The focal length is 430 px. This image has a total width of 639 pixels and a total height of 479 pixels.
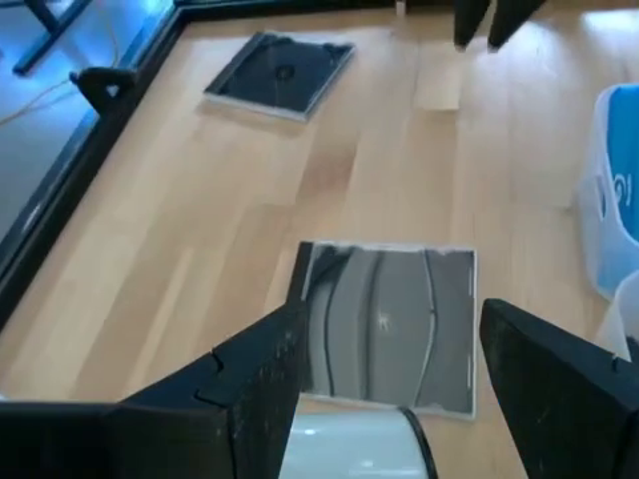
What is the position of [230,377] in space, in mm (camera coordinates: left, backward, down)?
(14, -67, 21)

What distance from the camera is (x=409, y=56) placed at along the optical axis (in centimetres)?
48.4

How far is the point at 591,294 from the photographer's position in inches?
11.58

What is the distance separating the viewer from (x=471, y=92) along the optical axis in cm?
43.2

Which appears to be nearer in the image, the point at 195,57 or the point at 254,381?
the point at 254,381

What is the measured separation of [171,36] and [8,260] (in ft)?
1.213

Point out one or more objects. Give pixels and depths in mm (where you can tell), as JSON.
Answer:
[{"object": "dark case", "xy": [278, 73], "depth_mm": 513}, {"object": "silvery disc", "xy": [386, 323], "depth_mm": 317}, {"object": "white cup", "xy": [352, 446]}]

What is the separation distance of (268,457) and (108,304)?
354 mm

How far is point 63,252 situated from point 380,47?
1.338 feet

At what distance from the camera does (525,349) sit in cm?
7.9

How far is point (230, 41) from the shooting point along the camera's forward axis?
1.907ft

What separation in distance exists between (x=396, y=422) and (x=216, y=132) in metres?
0.357

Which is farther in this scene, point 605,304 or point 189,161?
point 189,161

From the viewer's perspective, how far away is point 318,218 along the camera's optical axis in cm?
38.6

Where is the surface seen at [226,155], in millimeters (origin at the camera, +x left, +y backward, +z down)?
(97, -460, -89)

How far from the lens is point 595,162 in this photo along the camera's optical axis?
0.290 meters

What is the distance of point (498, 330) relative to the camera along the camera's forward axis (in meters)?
0.090

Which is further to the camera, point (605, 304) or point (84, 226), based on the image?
point (84, 226)
